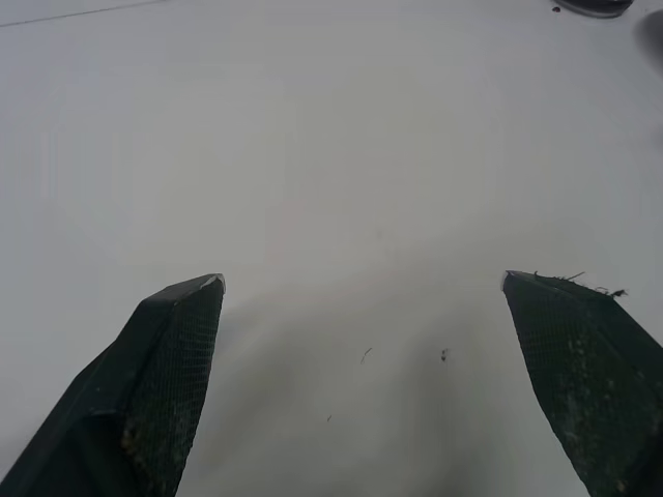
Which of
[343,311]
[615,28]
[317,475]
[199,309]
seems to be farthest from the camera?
[615,28]

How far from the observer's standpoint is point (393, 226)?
0.559 ft

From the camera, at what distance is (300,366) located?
0.437 feet

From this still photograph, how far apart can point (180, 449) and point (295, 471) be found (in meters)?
0.050

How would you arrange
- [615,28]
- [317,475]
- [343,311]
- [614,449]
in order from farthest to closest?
[615,28] > [343,311] > [317,475] > [614,449]

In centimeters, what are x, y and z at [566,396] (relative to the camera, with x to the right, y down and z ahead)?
(4.3, 2.7, 7.5)

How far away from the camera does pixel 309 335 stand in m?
0.140

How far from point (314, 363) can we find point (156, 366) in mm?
75

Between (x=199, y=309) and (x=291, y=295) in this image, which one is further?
(x=291, y=295)

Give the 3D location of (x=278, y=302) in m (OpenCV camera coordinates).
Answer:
(-0.018, 0.019, 0.145)

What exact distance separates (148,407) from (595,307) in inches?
3.00

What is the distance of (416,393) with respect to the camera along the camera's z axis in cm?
13.2

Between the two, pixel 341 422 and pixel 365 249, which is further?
pixel 365 249

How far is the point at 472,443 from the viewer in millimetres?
118

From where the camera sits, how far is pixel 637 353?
62 millimetres

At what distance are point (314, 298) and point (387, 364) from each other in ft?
0.113

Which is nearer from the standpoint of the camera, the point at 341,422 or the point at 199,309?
the point at 199,309

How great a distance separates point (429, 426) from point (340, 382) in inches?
1.19

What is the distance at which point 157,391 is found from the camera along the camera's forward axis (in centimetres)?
6.5

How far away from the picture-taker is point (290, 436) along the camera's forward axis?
11.9cm

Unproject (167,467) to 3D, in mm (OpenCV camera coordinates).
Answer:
(-27, 36, 68)

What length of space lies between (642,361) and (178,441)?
7.6cm

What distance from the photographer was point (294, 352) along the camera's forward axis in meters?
0.135
